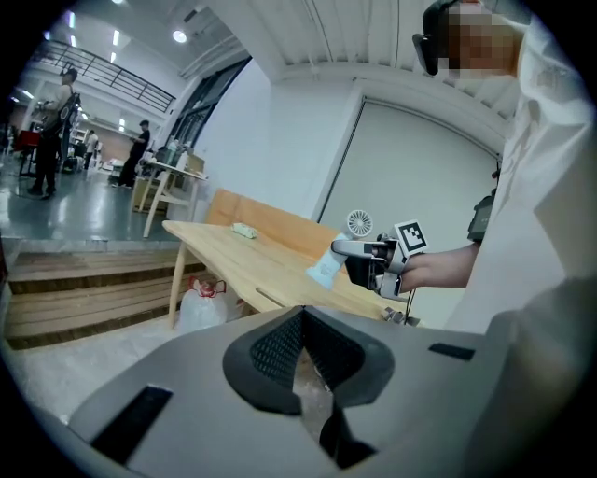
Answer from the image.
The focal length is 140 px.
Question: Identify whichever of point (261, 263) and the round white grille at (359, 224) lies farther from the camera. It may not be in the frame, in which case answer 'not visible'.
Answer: That would be point (261, 263).

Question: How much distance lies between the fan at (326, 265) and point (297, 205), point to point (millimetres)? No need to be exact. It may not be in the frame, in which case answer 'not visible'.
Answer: Roughly 984 millimeters in a straight line.

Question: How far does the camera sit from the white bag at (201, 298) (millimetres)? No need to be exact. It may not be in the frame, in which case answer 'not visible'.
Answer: The camera is 590 millimeters from the white bag at (201, 298).

